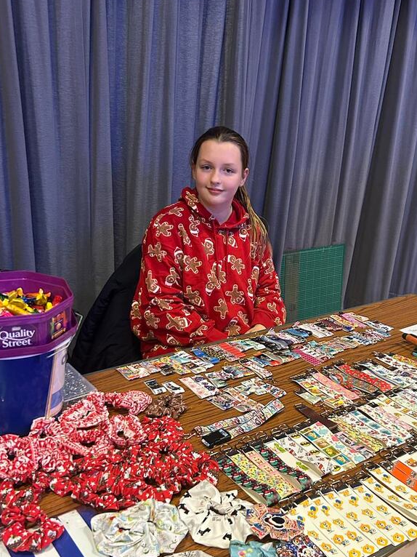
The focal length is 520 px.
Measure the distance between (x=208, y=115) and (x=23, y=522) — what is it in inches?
78.7

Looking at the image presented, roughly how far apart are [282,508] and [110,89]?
5.96 ft

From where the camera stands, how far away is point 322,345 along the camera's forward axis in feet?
4.83

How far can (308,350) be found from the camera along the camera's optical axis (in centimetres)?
143

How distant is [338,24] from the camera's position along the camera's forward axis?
2723mm

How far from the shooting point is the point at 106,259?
7.52ft

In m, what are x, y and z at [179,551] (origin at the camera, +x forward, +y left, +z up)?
(0.77, 0.04, -0.41)

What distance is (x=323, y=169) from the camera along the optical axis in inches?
118

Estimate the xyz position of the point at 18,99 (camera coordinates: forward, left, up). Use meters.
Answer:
(1.89, 0.66, 0.63)

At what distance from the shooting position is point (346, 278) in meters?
3.37

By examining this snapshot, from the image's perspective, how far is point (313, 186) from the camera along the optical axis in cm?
295

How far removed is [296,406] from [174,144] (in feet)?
5.10

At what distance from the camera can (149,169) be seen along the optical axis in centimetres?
230

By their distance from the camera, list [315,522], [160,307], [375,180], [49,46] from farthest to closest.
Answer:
[375,180], [49,46], [160,307], [315,522]

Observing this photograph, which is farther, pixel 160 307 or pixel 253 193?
pixel 253 193

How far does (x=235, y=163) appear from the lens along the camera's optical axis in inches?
64.9

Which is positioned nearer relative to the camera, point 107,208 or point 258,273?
point 258,273

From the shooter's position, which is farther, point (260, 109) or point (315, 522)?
point (260, 109)

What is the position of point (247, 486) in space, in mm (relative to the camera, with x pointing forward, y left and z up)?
(899, -69, -366)

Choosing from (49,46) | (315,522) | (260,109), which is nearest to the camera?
(315,522)

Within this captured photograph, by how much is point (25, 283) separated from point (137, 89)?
1.35 metres

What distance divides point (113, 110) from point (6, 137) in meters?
0.47

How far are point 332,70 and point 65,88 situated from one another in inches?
58.7
